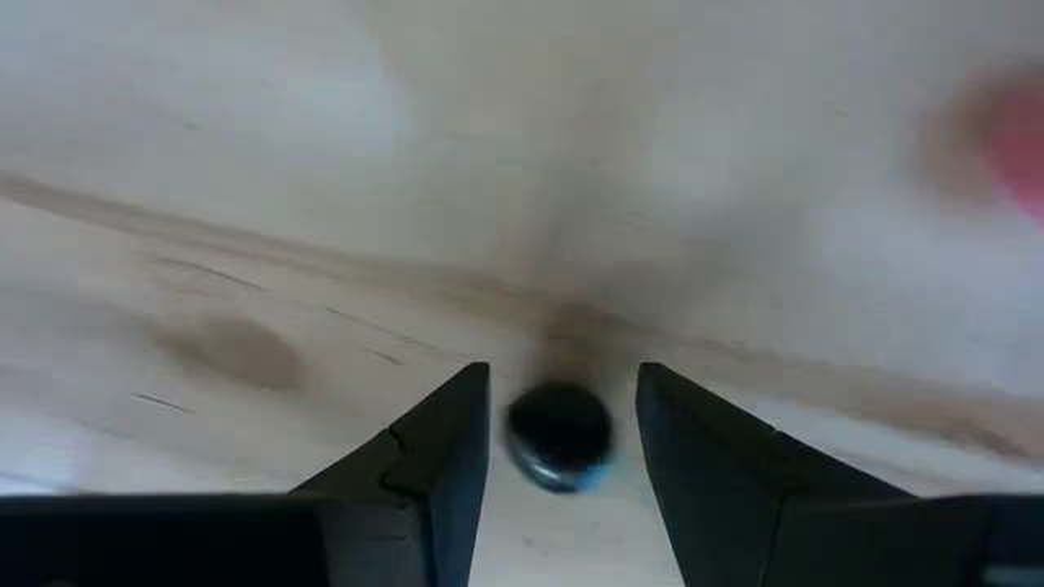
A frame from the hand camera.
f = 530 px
I'm about to grab the small dark berry at (x=560, y=432). How wide is it? -> 0.9 inches
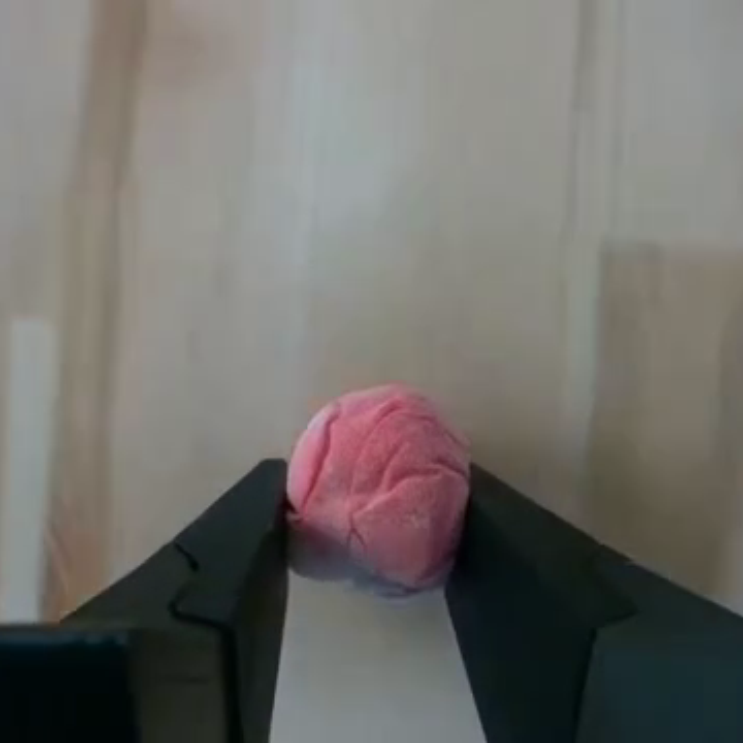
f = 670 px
I'm about to grab the pink berry at (x=378, y=492). How wide is it? -> 1.0 inches
